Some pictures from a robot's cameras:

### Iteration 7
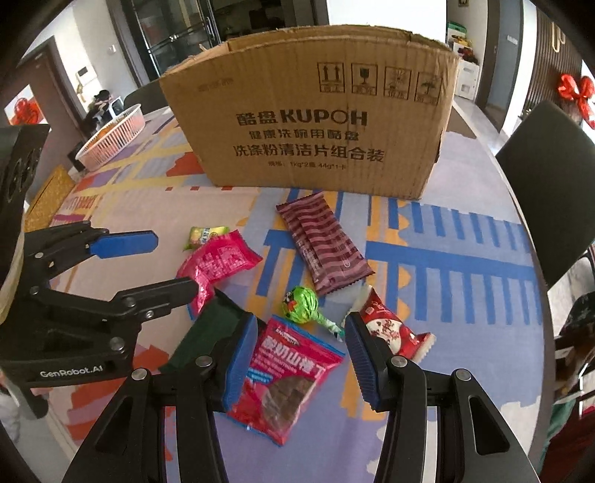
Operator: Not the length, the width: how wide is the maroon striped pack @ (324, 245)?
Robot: 4.1 cm

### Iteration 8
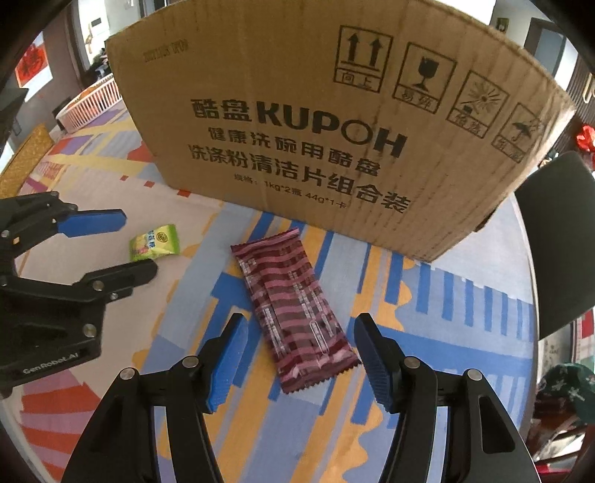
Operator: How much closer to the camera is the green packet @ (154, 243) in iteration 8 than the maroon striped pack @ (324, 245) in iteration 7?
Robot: 4.3 cm
